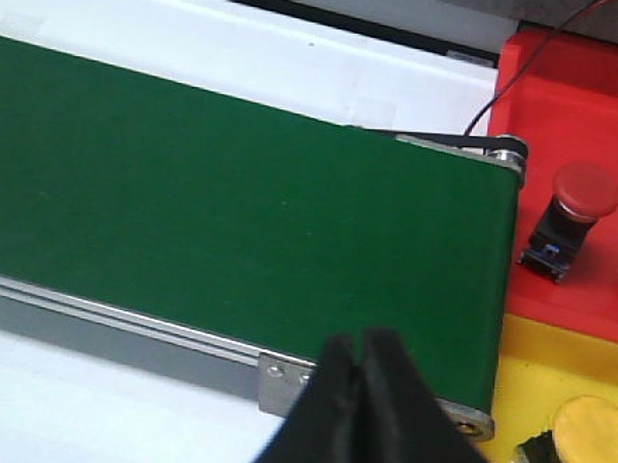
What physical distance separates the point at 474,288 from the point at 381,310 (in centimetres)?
5.0

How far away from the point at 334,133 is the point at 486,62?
8.24 inches

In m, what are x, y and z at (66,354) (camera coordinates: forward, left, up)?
(0.395, 0.132, -0.067)

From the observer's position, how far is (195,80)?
515mm

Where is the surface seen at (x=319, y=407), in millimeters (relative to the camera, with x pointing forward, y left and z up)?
(88, -1, -22)

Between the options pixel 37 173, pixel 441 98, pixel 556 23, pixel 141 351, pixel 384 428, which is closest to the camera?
pixel 384 428

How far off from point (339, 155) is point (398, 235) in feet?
0.20

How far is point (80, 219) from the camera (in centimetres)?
35.9

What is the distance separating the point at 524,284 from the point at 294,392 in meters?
0.17

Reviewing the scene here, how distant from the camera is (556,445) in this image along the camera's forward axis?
0.30 metres

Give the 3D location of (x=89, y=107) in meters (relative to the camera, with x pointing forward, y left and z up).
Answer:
(0.401, 0.124, 0.071)

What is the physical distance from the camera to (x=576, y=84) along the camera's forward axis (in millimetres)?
528

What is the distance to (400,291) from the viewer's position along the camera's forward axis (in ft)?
1.14

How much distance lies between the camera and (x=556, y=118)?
20.18 inches

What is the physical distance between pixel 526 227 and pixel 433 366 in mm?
166

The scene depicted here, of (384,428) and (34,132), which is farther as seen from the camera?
(34,132)

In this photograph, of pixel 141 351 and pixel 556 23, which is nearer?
pixel 141 351

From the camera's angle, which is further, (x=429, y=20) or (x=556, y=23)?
(x=429, y=20)

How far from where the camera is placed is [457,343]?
33.3 cm

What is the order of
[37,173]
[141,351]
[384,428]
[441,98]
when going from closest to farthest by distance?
[384,428], [37,173], [141,351], [441,98]

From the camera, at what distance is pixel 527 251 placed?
42.2 cm

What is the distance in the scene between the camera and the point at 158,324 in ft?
1.10

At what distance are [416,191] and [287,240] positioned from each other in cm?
7.9
